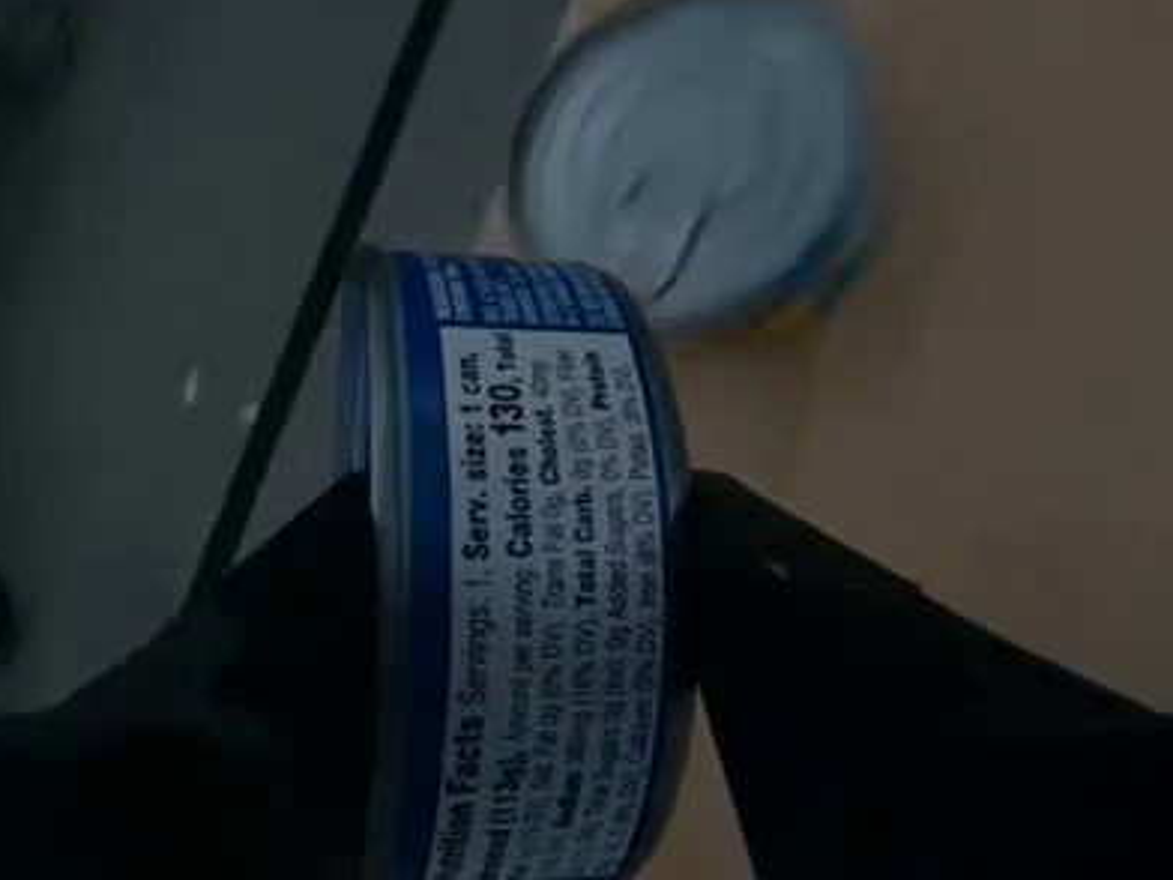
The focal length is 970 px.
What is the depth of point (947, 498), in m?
0.197
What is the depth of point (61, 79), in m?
2.457
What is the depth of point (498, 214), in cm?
28.4
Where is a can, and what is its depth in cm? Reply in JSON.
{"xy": [689, 142], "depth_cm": 21.5}
